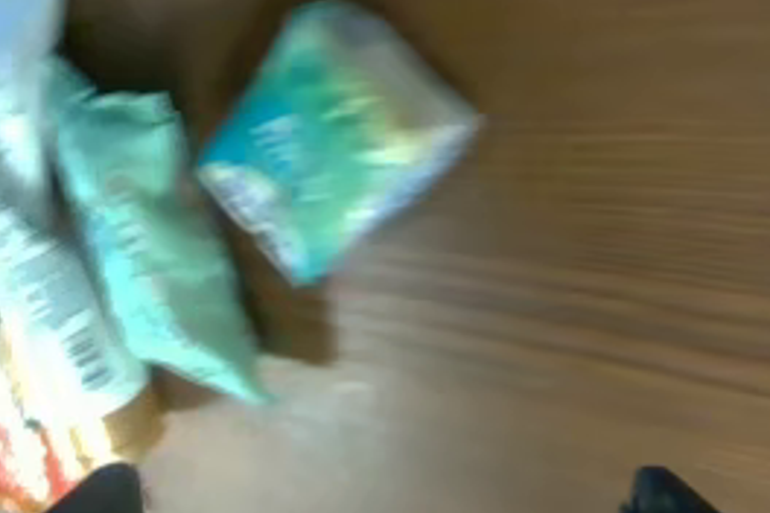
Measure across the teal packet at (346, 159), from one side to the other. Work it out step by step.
Actual span ≈ 5.4 cm
Edges: (258, 71), (396, 209)
Apparent span = √((396 − 258)² + (209 − 71)²) = 195 px
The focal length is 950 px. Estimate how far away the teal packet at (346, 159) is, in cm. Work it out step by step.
Depth = focal length × actual span ÷ apparent span = 950 × 5.4 ÷ 195 = 26.3 cm
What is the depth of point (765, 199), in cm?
22.3
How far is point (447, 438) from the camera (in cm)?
31.7
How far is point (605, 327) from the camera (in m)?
0.26
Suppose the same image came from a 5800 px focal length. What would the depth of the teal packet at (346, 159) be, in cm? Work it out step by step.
Depth = focal length × actual span ÷ apparent span = 5800 × 5.4 ÷ 195 = 160.6 cm
